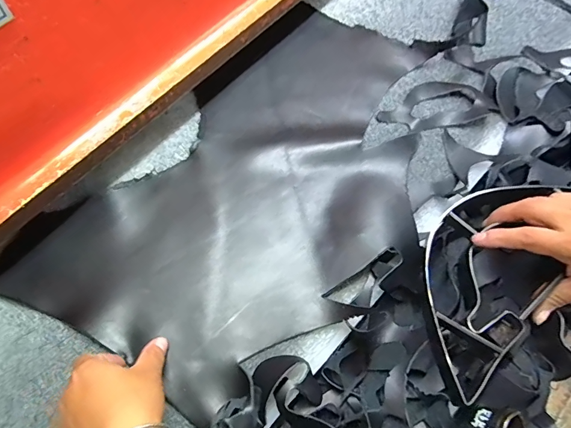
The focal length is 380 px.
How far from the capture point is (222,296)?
0.383m

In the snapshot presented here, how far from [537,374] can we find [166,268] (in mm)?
377

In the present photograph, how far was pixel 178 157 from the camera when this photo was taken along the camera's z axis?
45.5cm

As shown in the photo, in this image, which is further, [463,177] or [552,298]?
[463,177]

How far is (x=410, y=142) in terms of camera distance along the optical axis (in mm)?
488

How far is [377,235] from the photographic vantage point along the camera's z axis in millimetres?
422

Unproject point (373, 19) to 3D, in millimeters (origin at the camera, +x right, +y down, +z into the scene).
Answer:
(119, -268, 587)

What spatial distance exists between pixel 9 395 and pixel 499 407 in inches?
17.95

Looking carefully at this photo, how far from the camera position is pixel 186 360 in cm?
34.7

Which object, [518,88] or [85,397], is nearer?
[85,397]

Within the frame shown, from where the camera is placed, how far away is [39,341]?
342 millimetres

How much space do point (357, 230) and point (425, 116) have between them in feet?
0.618

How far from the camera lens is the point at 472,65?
561 millimetres

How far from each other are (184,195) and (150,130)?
0.105 meters

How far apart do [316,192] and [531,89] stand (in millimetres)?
321

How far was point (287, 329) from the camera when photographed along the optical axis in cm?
36.9

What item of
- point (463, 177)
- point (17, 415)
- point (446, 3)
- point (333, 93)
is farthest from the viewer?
point (446, 3)

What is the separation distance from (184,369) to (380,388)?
0.624 feet

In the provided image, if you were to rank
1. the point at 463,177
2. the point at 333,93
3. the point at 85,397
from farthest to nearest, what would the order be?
the point at 333,93 > the point at 463,177 > the point at 85,397

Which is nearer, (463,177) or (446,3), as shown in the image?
(463,177)

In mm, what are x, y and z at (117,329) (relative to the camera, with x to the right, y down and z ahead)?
(-167, 114, 351)

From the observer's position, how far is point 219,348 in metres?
0.356

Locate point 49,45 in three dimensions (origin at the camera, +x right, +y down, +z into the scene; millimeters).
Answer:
(-192, -135, 305)
